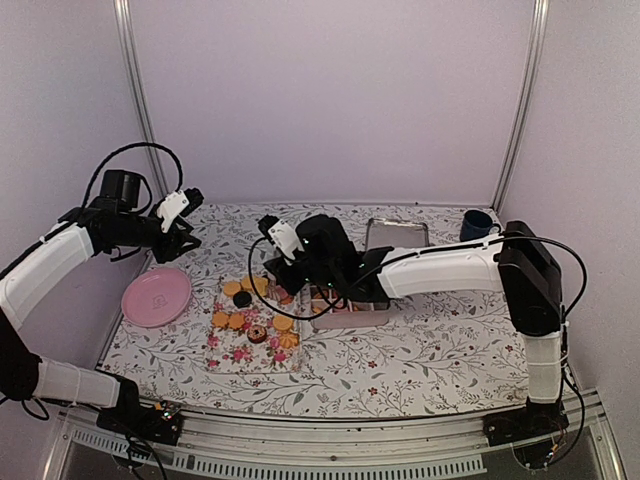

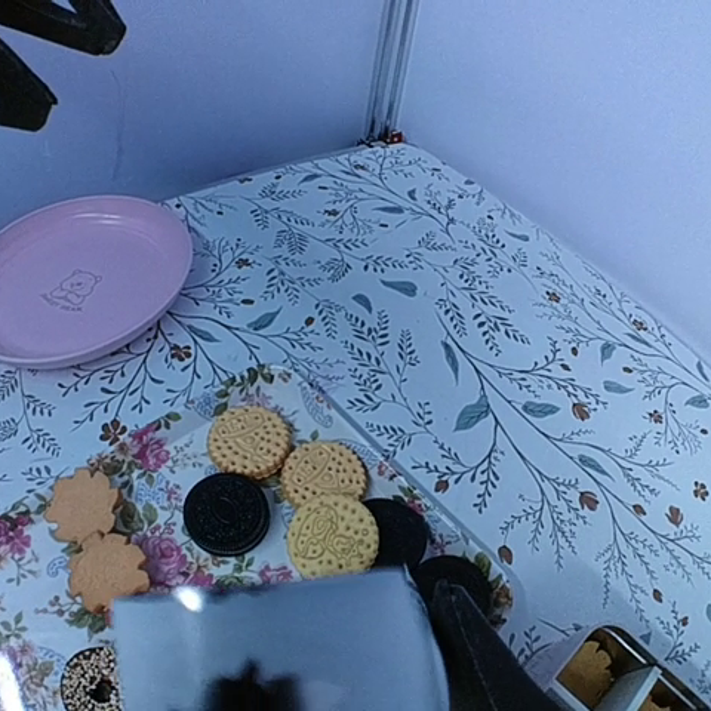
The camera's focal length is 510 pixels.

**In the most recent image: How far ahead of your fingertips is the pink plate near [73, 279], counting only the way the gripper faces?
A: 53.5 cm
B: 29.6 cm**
B

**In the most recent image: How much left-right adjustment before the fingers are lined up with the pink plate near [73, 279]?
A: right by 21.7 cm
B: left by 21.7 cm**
B

